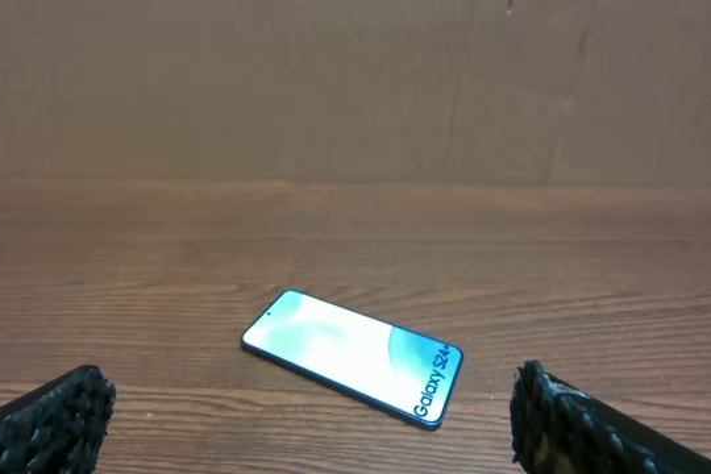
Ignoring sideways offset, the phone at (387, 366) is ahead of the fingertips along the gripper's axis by 0.165 metres.
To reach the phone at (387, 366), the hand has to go right.
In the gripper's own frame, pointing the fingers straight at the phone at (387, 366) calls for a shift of 0.051 metres to the right and 0.146 metres down.
